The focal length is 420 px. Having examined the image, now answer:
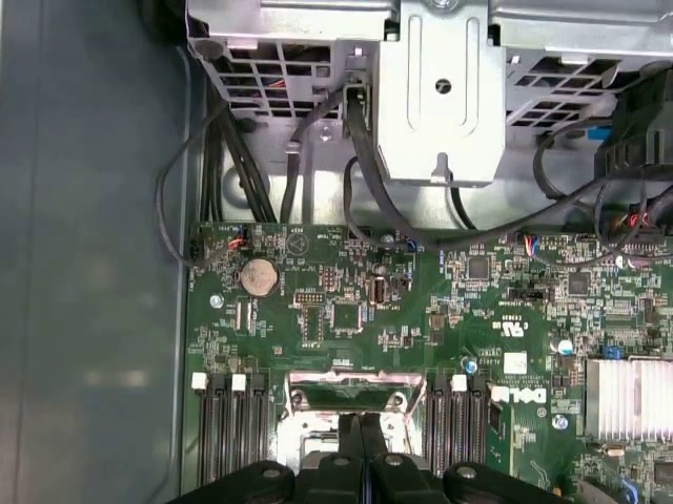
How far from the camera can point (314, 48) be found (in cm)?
16.7

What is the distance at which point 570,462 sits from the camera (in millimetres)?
235

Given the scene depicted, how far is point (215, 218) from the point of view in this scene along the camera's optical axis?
24.5 centimetres

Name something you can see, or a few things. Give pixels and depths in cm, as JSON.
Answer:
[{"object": "metal drive cage", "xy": [441, 96], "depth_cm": 15.6}, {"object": "coin battery", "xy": [258, 276], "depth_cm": 22.8}]

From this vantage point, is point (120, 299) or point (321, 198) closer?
point (120, 299)

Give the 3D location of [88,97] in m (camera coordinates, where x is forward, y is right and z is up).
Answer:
(0.132, -0.079, 0.052)

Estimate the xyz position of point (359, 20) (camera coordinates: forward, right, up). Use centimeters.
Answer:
(15.8, 0.9, 9.1)

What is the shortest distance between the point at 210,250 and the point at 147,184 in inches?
2.37

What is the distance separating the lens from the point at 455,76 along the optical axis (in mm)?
156

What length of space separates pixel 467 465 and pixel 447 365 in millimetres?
133

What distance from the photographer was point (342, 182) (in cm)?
25.0

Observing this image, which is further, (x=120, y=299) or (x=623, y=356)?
(x=623, y=356)

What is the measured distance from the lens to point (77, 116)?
0.416 feet

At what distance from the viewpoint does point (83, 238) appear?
13.3 cm

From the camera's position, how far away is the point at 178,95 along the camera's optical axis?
214 mm

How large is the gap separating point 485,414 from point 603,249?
0.117 m

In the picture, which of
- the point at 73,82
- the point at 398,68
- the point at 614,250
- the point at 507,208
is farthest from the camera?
the point at 507,208

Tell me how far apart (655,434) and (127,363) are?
27.6 centimetres
